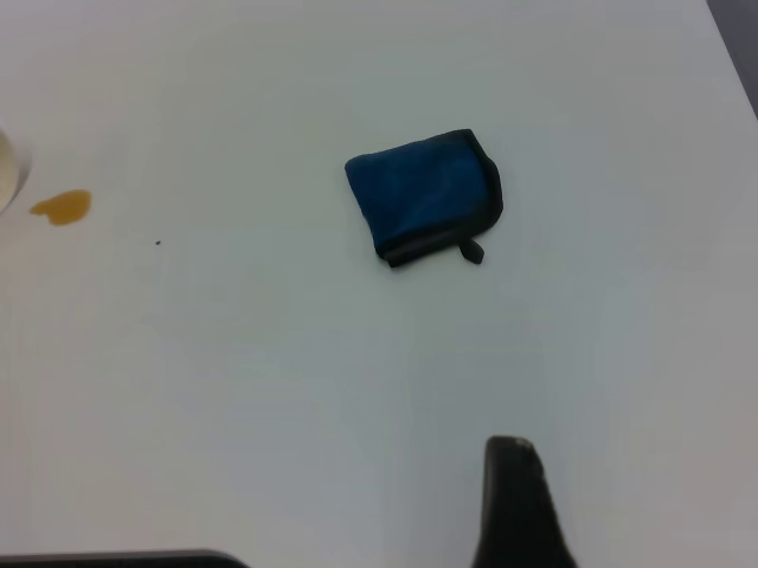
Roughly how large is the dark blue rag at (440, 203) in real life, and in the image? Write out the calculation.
Actual size ≈ 11.0 cm
Edges: (369, 222), (499, 188)
Size in the image = sqrt((499 - 369)^2 + (222 - 188)^2) = 134 px
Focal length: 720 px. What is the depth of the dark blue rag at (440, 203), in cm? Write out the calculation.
Depth = focal length * actual size / size in the image = 720 * 11.0 / 134 = 59.1 cm
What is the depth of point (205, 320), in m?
0.54
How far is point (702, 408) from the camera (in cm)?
48.6
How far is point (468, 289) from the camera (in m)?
0.54
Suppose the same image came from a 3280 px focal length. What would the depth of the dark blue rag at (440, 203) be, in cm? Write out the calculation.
Depth = focal length * actual size / size in the image = 3280 * 11.0 / 134 = 269.3 cm
